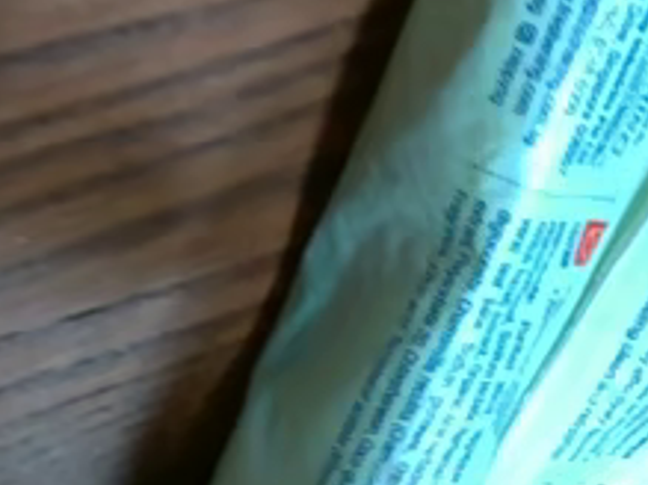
Prompt: distance from camera to the point at (84, 199)?
Response: Roughly 4.1 inches.

Prompt: Tell me how far into the scene the point at (581, 51) sits, measured from the camera.
Response: It's 3.5 inches away.

Prompt: Depth of the point at (1, 397) from the viewer?
Response: I'd estimate 4.3 inches.

Prompt: What's the distance from my viewpoint to the point at (199, 291)?
Response: About 4.5 inches from the camera.

Prompt: Tell me the distance from the viewpoint to the point at (471, 415).
Response: I'd say 4.2 inches.

